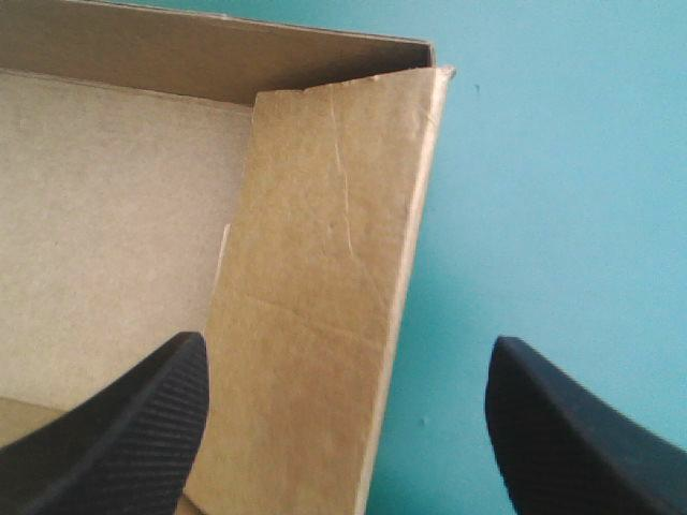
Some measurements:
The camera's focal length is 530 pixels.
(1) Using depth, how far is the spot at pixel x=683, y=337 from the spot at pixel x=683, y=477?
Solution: 225 mm
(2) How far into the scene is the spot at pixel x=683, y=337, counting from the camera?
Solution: 258 mm
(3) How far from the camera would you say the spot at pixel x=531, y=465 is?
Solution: 98 mm
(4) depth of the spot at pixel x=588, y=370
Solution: 262 mm
